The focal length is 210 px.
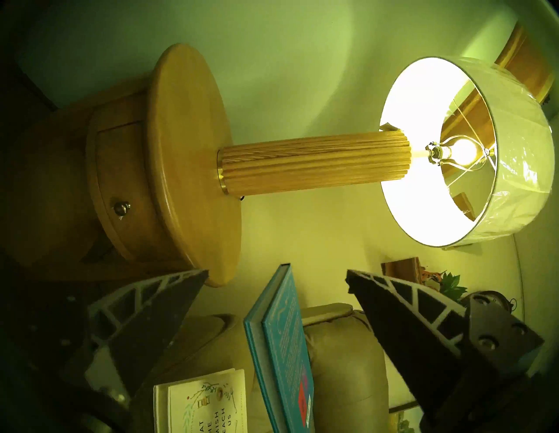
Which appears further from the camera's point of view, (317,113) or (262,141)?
(262,141)

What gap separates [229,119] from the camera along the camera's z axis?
793mm

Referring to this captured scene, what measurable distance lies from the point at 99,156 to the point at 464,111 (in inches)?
48.92

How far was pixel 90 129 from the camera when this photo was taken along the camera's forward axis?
0.25 meters

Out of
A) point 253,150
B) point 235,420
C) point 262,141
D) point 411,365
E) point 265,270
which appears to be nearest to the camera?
point 411,365

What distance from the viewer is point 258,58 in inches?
22.18

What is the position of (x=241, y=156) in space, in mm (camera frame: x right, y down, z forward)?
(-78, -127, 451)

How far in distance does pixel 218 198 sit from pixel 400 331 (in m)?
0.41

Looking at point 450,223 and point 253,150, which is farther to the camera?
point 450,223

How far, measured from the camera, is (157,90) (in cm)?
22.6

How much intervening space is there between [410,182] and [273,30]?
0.62m

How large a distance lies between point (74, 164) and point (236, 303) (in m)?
0.97

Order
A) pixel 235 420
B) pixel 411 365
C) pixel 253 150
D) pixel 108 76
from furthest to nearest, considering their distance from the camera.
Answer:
pixel 108 76 > pixel 253 150 > pixel 235 420 > pixel 411 365

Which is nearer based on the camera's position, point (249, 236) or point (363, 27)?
point (363, 27)

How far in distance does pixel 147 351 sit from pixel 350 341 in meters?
0.76

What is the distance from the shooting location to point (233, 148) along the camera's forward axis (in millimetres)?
472

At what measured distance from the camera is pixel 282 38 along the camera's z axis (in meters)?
0.51

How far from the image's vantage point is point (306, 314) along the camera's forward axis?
2.493 ft

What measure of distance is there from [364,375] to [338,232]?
792 millimetres

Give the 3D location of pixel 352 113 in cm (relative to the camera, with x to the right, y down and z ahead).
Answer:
(30.1, -41.4, 82.8)

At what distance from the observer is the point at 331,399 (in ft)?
1.89

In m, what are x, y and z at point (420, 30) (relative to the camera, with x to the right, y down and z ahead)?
(0.404, -0.527, 0.468)

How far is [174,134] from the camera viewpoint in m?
0.26
